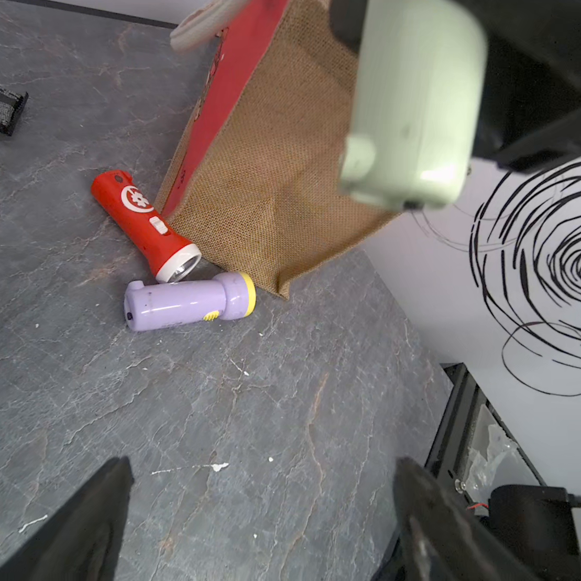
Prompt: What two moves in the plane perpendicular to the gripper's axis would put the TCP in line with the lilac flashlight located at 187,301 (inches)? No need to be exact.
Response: Left by 3 in, down by 3 in.

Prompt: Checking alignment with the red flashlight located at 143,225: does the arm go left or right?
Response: Left.

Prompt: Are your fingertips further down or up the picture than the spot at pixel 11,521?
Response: Up.

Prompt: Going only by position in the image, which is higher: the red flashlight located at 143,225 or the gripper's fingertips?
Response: The red flashlight located at 143,225.

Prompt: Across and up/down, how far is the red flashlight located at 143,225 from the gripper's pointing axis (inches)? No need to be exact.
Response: Left by 4 in, down by 1 in.

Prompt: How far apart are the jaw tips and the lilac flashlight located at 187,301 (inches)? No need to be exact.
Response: 9 in.

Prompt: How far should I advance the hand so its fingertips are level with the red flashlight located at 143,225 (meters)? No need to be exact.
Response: 0.25 m.

